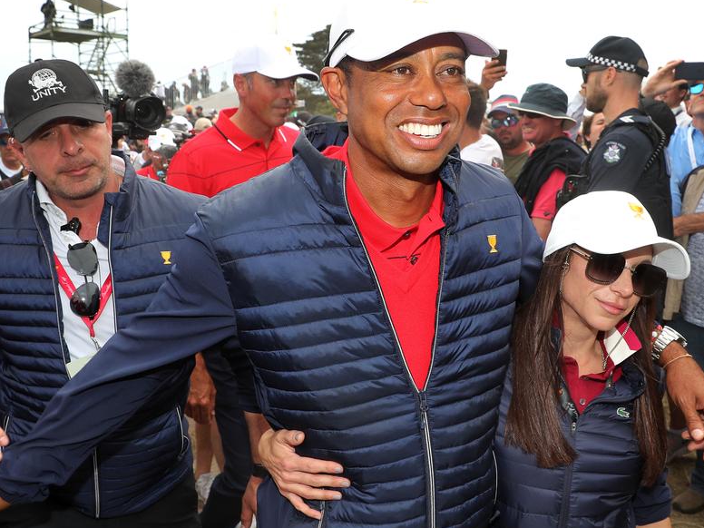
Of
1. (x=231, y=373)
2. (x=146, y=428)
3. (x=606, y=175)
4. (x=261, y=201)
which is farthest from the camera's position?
(x=606, y=175)

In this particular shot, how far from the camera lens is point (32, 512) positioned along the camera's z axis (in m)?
2.56

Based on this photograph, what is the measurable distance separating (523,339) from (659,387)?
1.67 ft

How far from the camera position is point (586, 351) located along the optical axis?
7.74 feet

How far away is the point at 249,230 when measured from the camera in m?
1.85

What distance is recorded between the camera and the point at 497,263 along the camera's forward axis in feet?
6.80

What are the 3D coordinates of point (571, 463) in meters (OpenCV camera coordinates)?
(0.63, 0.57, 2.17)

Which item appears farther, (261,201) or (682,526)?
(682,526)

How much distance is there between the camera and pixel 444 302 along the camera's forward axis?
1.93 meters

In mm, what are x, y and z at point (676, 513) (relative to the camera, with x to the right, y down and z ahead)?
(2267, 1744, 5284)

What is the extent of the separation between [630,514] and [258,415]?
1.25 m

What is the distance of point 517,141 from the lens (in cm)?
704

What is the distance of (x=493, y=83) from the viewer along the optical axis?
6.04m

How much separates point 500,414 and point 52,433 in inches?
50.6

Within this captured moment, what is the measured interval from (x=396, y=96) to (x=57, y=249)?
1.48 metres

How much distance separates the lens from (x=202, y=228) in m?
1.88

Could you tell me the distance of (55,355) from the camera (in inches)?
101

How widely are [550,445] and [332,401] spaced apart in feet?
2.38

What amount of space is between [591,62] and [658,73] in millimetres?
2367

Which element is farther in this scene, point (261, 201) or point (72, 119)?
point (72, 119)

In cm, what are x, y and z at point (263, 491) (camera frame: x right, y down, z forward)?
(-25, 64, 207)

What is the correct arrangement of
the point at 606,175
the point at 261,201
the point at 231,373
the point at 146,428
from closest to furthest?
the point at 261,201 → the point at 146,428 → the point at 231,373 → the point at 606,175
